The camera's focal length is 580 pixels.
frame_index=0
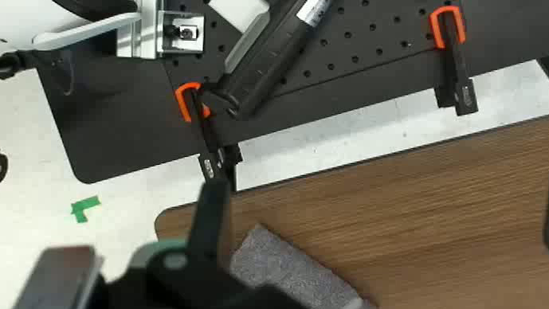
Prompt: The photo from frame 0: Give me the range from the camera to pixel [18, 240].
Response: It's 149.3 cm away.

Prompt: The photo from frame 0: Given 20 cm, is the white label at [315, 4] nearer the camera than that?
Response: Nope

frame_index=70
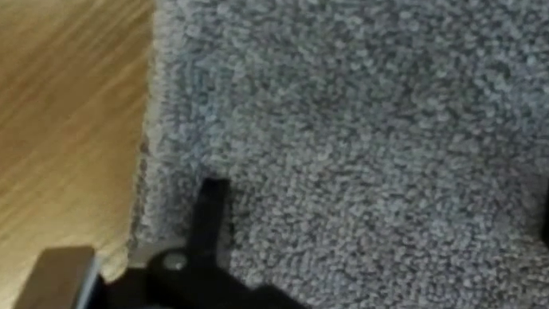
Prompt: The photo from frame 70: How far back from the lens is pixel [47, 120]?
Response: It's 16.5 cm away.

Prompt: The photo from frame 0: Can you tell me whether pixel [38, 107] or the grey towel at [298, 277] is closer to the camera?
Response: The grey towel at [298, 277] is nearer the lens.

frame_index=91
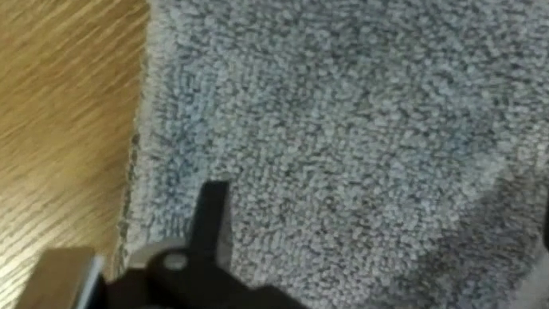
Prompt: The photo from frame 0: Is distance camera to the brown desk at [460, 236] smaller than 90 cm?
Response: Yep

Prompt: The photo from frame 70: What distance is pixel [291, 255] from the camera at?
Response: Depth: 16.7 cm.

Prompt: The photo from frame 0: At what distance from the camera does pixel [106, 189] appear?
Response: About 143.1 cm from the camera.

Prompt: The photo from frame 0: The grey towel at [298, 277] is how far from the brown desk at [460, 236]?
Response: ~17.8 cm

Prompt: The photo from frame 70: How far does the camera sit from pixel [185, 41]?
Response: 15.0 cm.

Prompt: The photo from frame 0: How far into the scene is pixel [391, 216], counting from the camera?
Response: Close to 62.1 cm.

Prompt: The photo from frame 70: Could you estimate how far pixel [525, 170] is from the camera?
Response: Pixel [525, 170] sits about 15.6 cm away.

